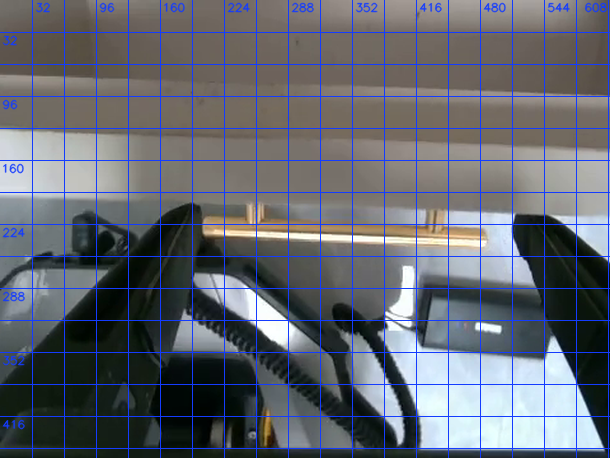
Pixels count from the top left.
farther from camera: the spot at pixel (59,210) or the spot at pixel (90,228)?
The spot at pixel (59,210).
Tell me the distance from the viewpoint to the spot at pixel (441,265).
68.9 cm.
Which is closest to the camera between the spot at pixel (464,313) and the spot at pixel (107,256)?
The spot at pixel (107,256).
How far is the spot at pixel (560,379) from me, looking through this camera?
72.0 cm.
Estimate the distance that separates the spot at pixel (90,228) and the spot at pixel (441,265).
51.8 cm.
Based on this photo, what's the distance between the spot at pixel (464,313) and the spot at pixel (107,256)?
52.2 cm.
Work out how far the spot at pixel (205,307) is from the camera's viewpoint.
43.3 cm.
